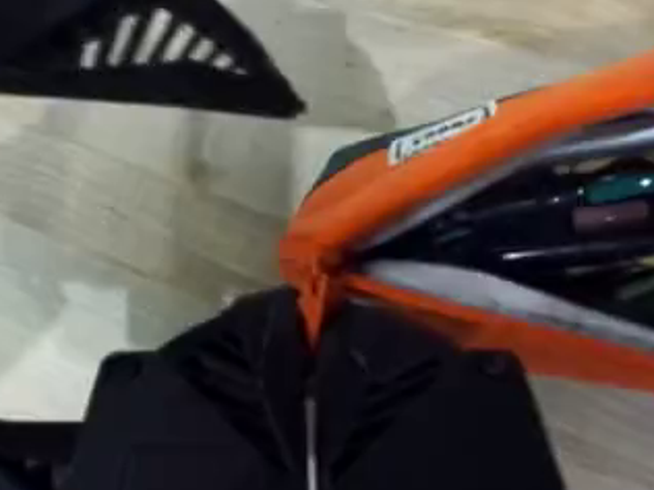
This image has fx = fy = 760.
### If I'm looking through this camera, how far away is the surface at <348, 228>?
0.215 metres

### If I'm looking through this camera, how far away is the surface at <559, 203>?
0.239 metres

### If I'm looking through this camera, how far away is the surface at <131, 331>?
0.338 metres

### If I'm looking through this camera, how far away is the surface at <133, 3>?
0.193 metres

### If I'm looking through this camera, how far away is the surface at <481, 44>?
0.289 metres

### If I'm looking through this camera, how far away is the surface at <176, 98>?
0.214 metres

